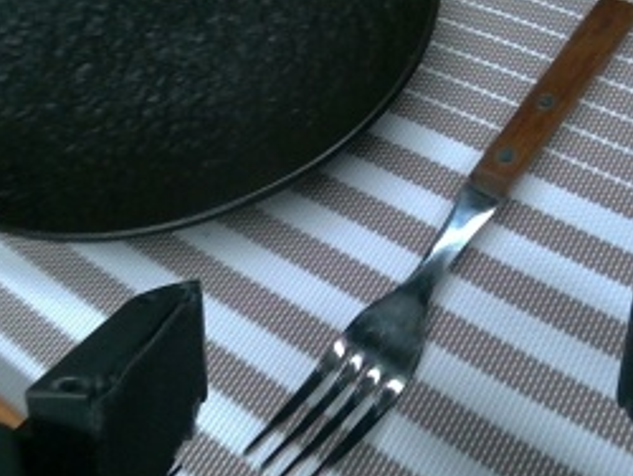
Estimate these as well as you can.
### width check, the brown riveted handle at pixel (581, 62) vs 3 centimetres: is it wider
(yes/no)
no

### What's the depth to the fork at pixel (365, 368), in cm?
approx. 16.2 centimetres

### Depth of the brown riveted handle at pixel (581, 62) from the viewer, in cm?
approx. 19.3 centimetres

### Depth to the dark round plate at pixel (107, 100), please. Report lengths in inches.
approx. 8.2 inches

